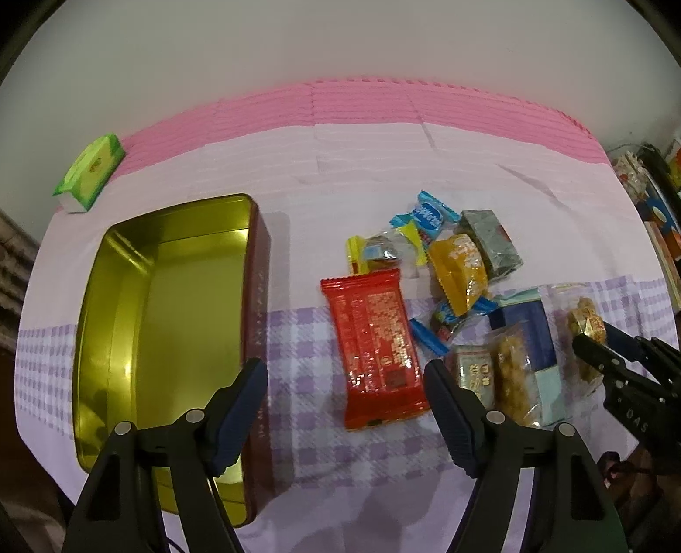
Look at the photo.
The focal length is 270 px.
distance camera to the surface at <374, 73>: 373 millimeters
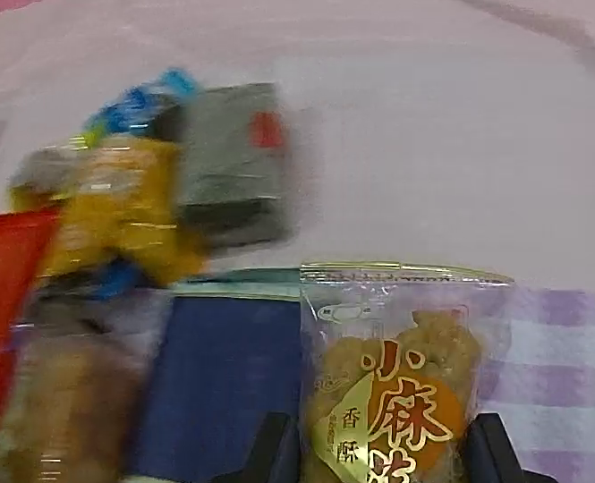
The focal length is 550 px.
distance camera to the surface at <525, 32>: 240 millimeters
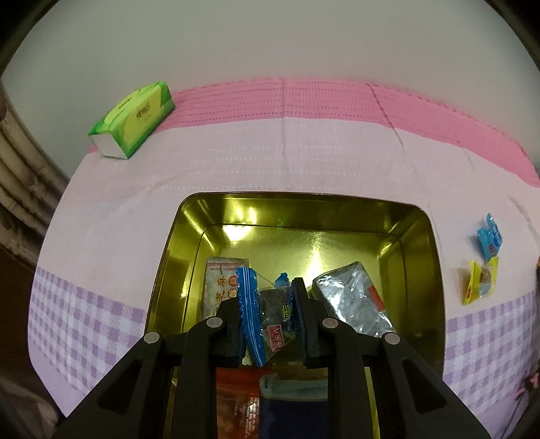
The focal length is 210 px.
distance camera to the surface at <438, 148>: 212 millimeters
